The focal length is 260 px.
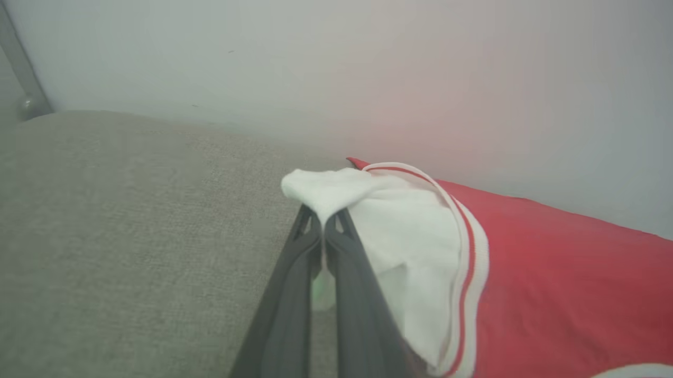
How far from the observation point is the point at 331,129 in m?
0.461

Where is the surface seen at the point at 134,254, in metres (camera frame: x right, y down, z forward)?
(-0.138, 0.045, 0.174)

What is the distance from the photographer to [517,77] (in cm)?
37.6

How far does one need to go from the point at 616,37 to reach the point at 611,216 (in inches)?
15.95

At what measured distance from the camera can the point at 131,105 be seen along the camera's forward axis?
46.6 centimetres

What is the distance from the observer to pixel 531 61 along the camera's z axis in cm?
36.1

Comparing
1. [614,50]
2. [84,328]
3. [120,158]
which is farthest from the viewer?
[614,50]

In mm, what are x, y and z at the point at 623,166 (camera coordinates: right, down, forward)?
(535, -41, 458)

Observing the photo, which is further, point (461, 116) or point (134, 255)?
point (461, 116)

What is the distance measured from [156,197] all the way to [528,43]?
485 millimetres

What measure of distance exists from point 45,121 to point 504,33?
56.6cm

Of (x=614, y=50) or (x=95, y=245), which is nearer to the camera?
(x=95, y=245)

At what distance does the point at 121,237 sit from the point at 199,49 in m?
0.335

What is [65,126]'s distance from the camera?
0.254 m

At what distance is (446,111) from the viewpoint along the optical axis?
421 millimetres

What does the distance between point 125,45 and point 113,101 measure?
0.122 metres

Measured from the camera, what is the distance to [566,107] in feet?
1.306

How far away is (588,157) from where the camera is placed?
452mm

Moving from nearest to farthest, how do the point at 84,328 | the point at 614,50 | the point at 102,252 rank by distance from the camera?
the point at 84,328
the point at 102,252
the point at 614,50

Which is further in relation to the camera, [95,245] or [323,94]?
[323,94]

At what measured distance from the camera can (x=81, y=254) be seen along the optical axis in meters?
0.165

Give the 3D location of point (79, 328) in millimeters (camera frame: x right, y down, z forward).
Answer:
(-142, 77, 137)

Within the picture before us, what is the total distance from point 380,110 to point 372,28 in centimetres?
12.3
